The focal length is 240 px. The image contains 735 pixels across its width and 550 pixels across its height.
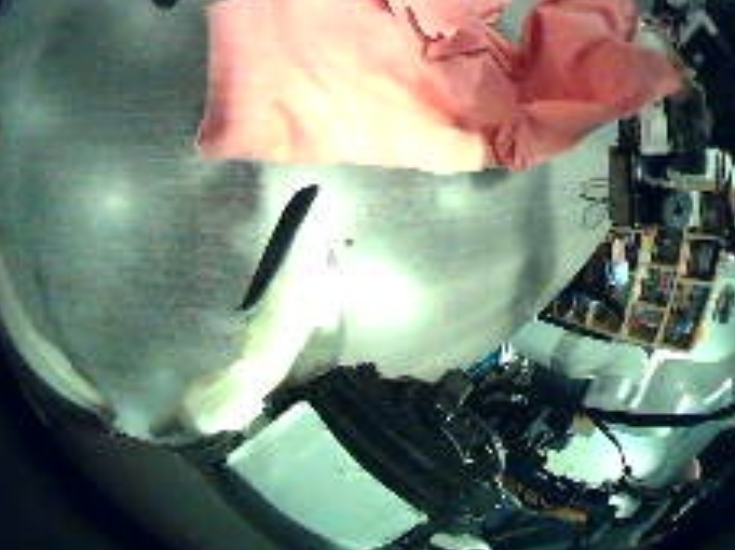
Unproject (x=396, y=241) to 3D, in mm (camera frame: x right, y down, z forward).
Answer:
(26, -30, 227)

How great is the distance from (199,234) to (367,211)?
0.432ft

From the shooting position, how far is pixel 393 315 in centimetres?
25.6

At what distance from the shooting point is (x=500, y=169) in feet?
0.83

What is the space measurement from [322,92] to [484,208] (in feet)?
0.74

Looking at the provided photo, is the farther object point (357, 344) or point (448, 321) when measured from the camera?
point (448, 321)

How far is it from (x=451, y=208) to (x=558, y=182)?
273mm

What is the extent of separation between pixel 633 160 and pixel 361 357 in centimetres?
30.4

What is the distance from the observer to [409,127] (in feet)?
0.56

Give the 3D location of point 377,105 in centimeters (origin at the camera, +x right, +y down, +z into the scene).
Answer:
(0.4, -12.3, 15.2)

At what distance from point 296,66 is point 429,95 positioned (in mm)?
121

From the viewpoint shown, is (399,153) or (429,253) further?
(429,253)

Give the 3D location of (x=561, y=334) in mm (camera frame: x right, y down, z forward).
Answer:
(404, 170, 456)

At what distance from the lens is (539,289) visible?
0.39 m

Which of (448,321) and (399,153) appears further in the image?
(448,321)

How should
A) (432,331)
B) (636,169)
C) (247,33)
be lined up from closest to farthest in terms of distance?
(247,33) → (636,169) → (432,331)

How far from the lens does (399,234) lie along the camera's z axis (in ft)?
0.74

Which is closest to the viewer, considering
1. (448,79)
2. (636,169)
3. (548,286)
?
(636,169)

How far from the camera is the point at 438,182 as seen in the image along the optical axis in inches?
8.79

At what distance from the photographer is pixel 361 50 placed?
124mm

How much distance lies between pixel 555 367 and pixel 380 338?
44.4 centimetres

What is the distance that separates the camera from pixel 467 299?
0.30 meters

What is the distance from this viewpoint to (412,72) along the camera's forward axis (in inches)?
5.87
